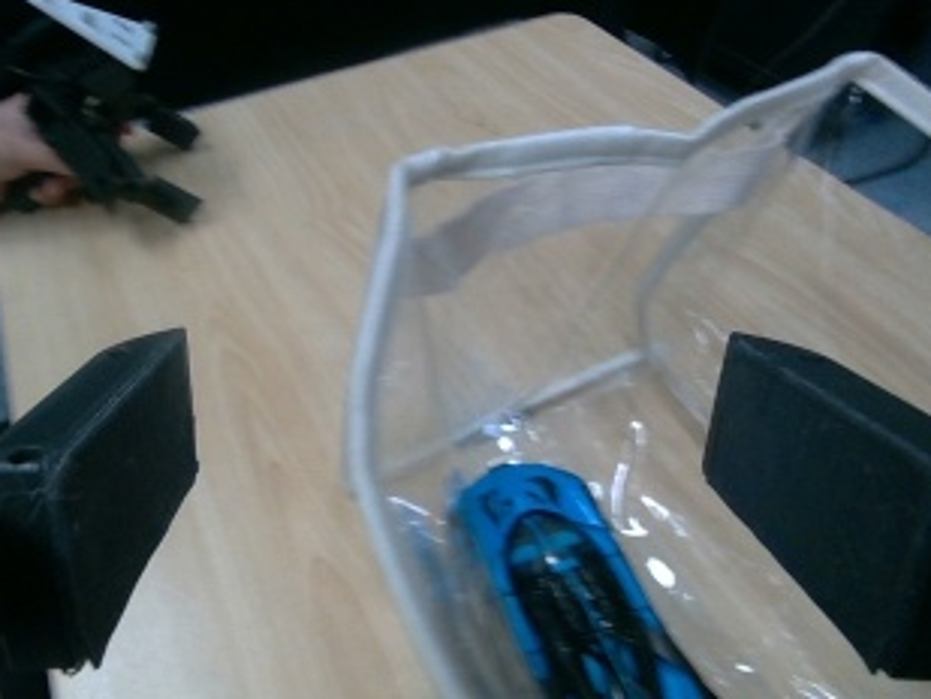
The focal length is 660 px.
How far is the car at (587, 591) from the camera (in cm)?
29.8
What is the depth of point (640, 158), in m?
0.20
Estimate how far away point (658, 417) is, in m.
0.37
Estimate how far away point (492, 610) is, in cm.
30.4
